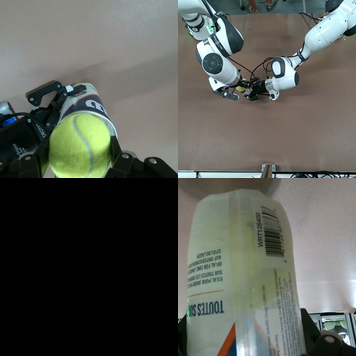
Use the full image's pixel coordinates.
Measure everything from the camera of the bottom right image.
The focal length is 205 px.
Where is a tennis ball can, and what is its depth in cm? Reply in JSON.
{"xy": [241, 290], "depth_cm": 10.8}
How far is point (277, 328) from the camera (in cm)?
10.8
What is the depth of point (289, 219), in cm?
20.2
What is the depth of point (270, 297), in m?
0.11
